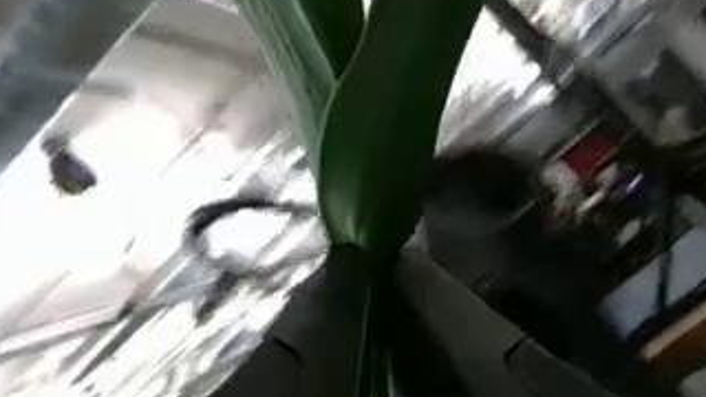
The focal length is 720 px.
<question>What's the z-distance of the spot at [590, 27] from the camera in meters?</question>
<answer>4.36 meters</answer>
<question>I'd like the distance from the camera to the spot at [12, 43]. I need it in meters.</question>
<answer>2.39 meters</answer>
<question>Give me the depth of the spot at [237, 314]. I need it in meters.</question>
<answer>5.50 meters</answer>
<question>Tell me the distance from the viewpoint to the spot at [31, 69]. I need it in meters.</question>
<answer>2.55 meters</answer>
<question>dist the spot at [237, 314] to the spot at [71, 155] in meters?</question>
<answer>2.26 meters</answer>
<question>Compute the norm of the vector from the spot at [40, 109] to the spot at [12, 43]. I need it in meters.</question>
<answer>0.41 meters</answer>
<question>Estimate the extra distance from the camera to the spot at [67, 389] compared with the spot at [40, 109]. I need it in meters.</question>
<answer>2.14 meters</answer>
